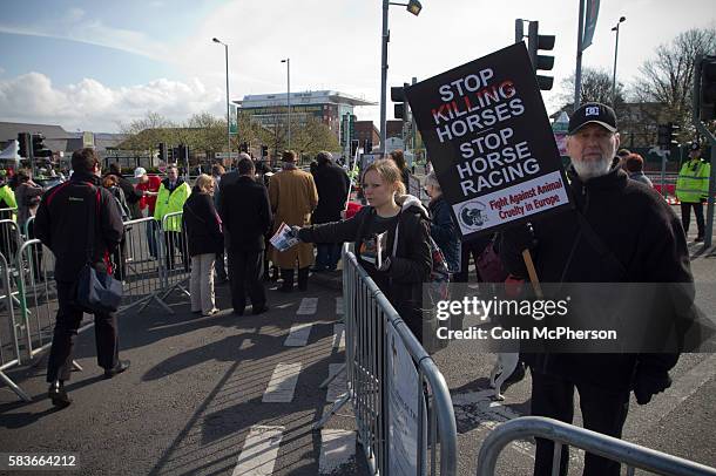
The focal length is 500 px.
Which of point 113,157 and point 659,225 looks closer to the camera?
point 659,225

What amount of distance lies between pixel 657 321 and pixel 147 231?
25.0 ft

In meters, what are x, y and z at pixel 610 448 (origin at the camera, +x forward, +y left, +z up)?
(1.31, -0.66, -0.55)

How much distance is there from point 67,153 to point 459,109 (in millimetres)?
78241

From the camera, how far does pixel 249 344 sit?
5598mm

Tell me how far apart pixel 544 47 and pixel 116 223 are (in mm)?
7602

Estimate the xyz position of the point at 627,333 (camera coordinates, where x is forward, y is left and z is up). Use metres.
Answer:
(2.23, -1.20, -0.42)

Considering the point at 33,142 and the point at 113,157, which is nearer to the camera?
the point at 33,142

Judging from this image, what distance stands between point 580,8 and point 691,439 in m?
8.62

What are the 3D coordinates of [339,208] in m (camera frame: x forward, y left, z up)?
(8.81, 0.32, 0.53)

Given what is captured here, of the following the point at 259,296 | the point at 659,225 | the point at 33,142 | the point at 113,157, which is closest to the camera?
the point at 659,225

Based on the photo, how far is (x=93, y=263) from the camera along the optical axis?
435 cm

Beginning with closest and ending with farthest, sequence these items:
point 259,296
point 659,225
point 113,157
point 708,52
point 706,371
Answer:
point 659,225
point 706,371
point 259,296
point 708,52
point 113,157

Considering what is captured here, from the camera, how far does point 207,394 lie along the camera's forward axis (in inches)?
172

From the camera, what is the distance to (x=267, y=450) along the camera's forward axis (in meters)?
3.49

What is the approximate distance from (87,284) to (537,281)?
364 centimetres

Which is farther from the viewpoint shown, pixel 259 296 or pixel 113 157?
pixel 113 157

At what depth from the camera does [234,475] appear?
320 cm

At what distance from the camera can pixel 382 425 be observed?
9.26ft

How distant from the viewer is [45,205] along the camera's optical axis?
4356mm

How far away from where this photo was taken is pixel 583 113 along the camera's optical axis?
2402 mm

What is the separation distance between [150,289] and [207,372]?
3.14 metres

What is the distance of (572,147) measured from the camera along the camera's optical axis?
8.04 feet
